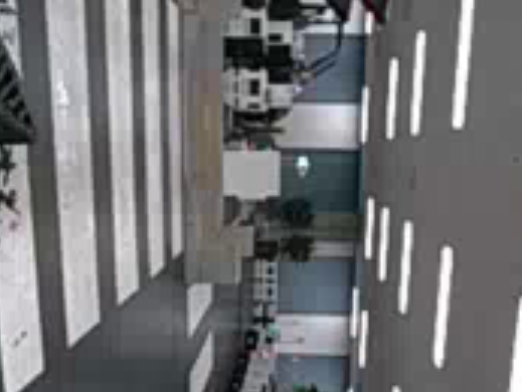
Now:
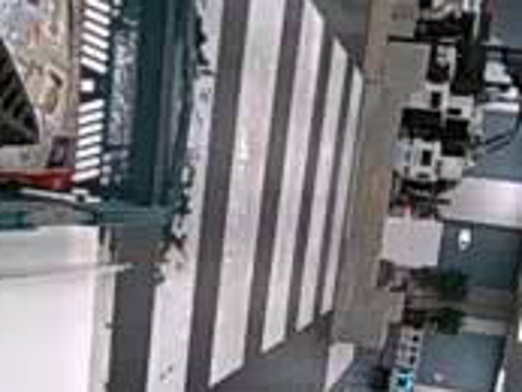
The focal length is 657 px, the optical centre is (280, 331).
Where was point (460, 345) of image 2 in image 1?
[313, 270]
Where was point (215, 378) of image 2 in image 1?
[73, 337]
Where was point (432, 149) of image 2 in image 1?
[259, 77]
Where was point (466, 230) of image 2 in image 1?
[303, 157]
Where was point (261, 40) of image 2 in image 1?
out of view
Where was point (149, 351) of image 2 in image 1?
out of view
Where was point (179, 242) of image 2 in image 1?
[9, 200]
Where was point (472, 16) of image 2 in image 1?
out of view
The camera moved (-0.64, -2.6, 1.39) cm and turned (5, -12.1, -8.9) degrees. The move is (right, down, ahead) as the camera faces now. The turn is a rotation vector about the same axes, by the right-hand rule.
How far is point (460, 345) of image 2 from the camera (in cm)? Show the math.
Same point in image 1: (313, 270)
Lens distortion: small
With the camera's turn undone = (313, 270) rotated by (-5, 12.1, 8.9) degrees = (460, 343)
Disparity in y = 343 − 345 = -2 px, too small to triangulate
Depth ≈ 1398.6 cm
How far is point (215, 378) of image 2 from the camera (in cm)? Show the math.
Same point in image 1: (73, 337)
Lens distortion: small
With the camera's turn undone = (73, 337) rotated by (-5, 12.1, 8.9) degrees = (214, 373)
Disparity in y = 373 − 378 = -5 px, too small to triangulate
Depth ≈ 352.8 cm
